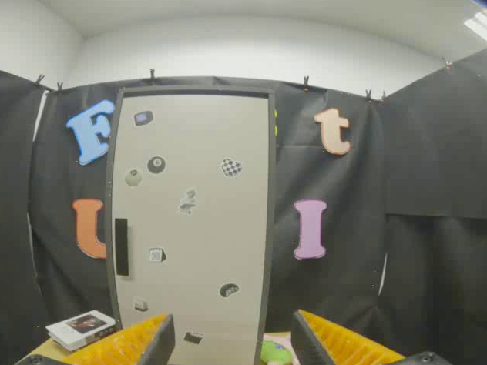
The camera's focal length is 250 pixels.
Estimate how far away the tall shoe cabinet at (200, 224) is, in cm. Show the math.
Physical span ≈ 37.3 cm
Edges: (110, 221), (271, 228)
Apparent span = √((271 - 110)² + (228 - 221)²) = 161 px
Depth = focal length · physical span / apparent span = 250 · 37.3 / 161 = 57.9 cm
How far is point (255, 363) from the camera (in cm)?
56.6
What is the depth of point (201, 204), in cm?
55.2
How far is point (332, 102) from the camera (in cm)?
110.2
